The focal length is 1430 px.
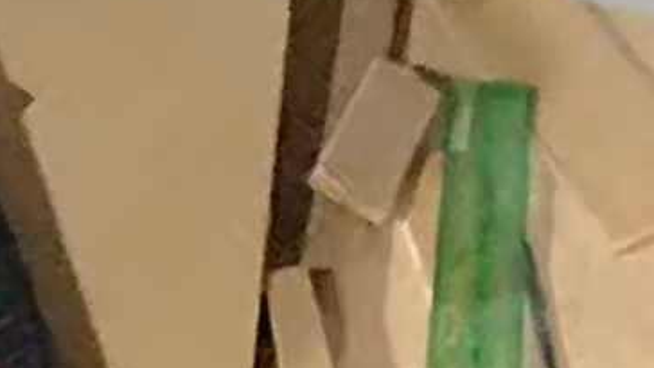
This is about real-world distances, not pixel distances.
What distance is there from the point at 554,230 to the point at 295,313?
0.446ft

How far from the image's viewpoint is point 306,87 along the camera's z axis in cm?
69.8

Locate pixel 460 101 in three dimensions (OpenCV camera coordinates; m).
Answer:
(0.068, -0.042, 0.717)

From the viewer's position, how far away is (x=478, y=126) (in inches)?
27.92

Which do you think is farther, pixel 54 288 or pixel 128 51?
pixel 128 51

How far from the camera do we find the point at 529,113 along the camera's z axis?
0.715 m

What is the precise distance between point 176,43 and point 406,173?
0.128m

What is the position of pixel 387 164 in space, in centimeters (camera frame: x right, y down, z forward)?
(2.9, -1.0, 68.8)

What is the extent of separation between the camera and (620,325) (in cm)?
65.4

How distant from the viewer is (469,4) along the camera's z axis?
751 mm

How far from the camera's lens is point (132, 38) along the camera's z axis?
69.7cm

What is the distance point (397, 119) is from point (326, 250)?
0.276ft

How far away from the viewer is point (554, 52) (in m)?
0.735

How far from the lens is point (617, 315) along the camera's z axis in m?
0.658

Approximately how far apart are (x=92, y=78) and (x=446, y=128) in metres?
0.172

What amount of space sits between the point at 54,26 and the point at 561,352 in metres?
0.286

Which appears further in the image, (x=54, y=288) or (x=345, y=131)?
(x=345, y=131)

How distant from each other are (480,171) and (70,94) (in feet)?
0.649

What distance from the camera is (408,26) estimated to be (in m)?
0.750

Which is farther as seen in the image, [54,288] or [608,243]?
[608,243]

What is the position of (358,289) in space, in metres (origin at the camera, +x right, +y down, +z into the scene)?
(0.014, 0.048, 0.651)
